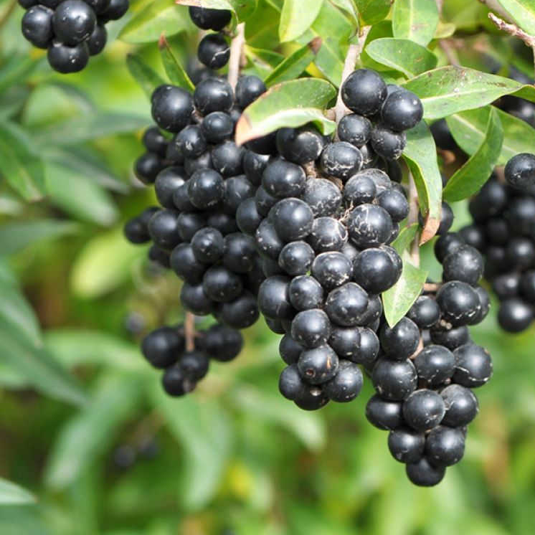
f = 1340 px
Measured from the camera, the dense berry bunch seen at (202, 216) is 0.249 m away.
From where the picture was taken, the spot at (6, 161) is about 0.318 m away.
The spot at (317, 204) sits 0.221 m from the camera.
The estimated depth of the spot at (424, 3) from the camera is 0.262 m.
